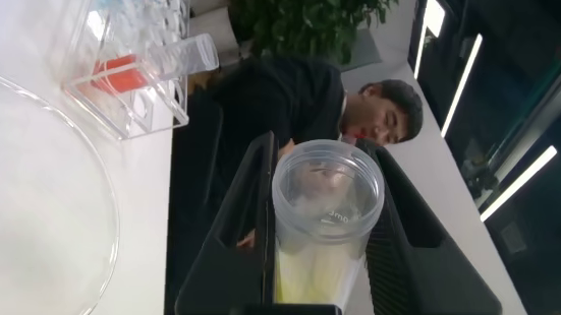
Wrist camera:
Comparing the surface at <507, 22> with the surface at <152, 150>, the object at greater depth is the surface at <507, 22>.
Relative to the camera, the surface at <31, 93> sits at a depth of 0.24 m.
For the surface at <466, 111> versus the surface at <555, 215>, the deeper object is the surface at <466, 111>.
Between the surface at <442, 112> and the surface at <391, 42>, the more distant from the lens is the surface at <442, 112>.
